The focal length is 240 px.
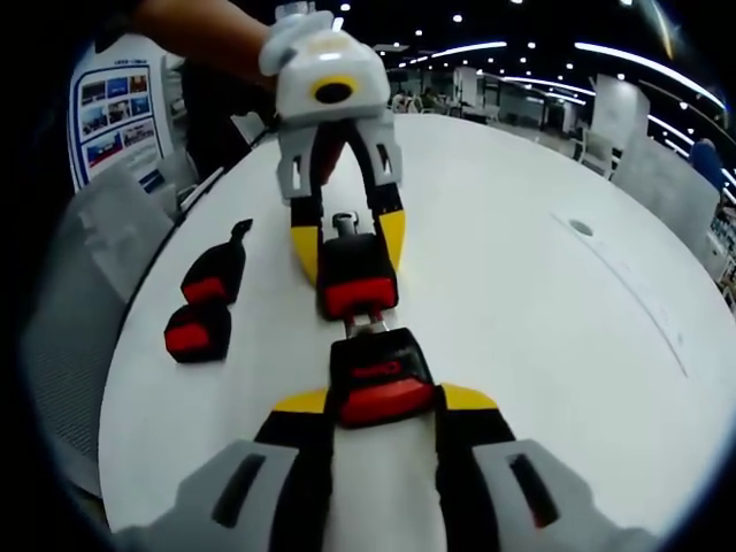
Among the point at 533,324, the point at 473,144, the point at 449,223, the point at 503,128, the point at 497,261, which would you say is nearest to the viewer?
the point at 533,324

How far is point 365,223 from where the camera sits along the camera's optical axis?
257 mm

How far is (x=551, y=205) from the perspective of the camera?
29.6 cm

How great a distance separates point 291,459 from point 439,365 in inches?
4.13

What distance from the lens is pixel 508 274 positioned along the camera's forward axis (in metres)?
0.189

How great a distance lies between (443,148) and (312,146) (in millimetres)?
475

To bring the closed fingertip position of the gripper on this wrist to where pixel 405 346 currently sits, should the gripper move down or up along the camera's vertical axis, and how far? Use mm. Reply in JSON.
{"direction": "up", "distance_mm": 28}

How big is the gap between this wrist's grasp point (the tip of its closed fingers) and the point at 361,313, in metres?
0.052

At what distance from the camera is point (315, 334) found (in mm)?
158

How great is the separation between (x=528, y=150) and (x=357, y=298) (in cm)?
83.6

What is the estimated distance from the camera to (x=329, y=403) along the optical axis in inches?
3.54

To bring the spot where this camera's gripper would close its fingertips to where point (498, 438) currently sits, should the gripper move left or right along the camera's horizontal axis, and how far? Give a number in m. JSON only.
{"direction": "right", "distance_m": 0.035}

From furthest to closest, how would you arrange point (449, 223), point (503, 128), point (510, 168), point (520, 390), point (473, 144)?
point (503, 128) → point (473, 144) → point (510, 168) → point (449, 223) → point (520, 390)

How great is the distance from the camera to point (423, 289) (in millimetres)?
182

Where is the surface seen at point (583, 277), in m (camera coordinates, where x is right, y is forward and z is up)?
(0.211, 0.179, 0.003)

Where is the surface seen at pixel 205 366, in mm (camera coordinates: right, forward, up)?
(-125, 136, -62)

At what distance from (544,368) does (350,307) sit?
0.448 feet

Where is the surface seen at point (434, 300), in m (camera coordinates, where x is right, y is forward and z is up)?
(0.042, 0.174, -0.015)

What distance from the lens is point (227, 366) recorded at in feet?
0.452

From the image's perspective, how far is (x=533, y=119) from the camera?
3.781 metres

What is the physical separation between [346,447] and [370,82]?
0.206 m

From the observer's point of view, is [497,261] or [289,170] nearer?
[289,170]

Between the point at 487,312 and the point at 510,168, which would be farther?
the point at 510,168

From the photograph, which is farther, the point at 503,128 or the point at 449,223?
the point at 503,128

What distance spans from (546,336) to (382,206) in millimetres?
156

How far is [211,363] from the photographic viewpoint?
138mm

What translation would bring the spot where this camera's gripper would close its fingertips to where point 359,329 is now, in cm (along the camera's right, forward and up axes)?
(-1.5, 2.4, 3.1)
